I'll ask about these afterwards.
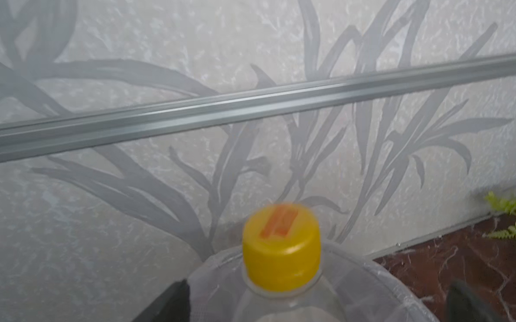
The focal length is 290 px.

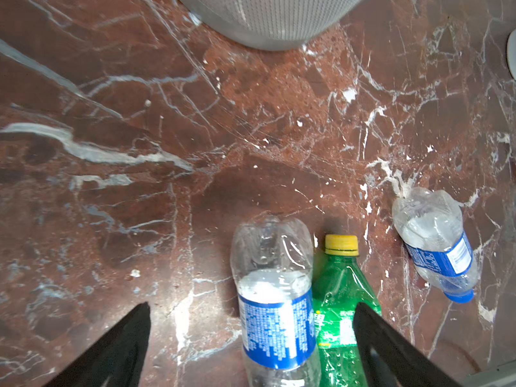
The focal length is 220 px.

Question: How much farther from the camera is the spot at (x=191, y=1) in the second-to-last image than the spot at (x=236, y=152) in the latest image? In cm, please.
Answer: 16.3 centimeters

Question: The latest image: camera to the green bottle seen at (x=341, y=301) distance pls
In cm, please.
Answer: 20.1 centimeters

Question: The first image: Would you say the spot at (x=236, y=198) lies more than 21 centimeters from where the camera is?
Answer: yes

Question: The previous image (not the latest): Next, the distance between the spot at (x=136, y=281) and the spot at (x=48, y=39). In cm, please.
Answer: 37.4 centimeters

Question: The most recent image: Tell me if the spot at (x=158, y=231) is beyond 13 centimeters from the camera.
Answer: yes

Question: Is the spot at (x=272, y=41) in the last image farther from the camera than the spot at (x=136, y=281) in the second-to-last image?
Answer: no

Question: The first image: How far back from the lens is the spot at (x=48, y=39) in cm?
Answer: 35.8 centimeters

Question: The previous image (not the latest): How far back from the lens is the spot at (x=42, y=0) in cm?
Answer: 33.9 centimeters

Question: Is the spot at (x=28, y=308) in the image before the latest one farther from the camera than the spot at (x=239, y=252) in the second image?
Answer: yes

